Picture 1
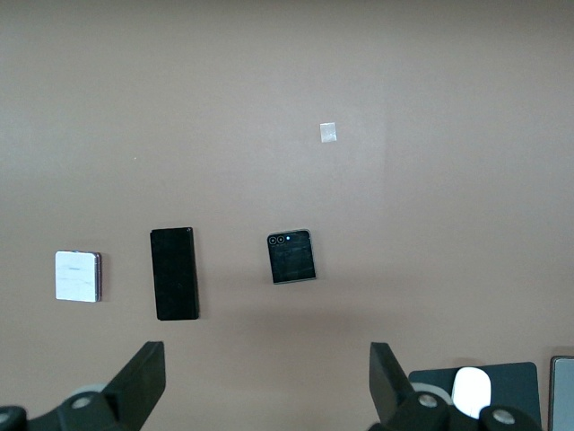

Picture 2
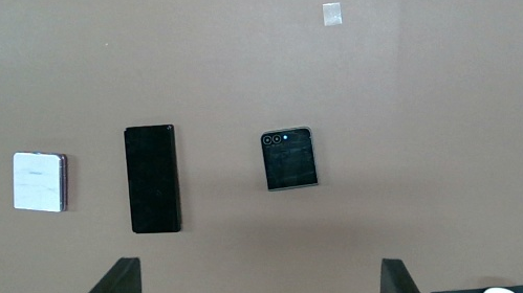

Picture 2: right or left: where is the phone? left
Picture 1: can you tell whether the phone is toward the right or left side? left
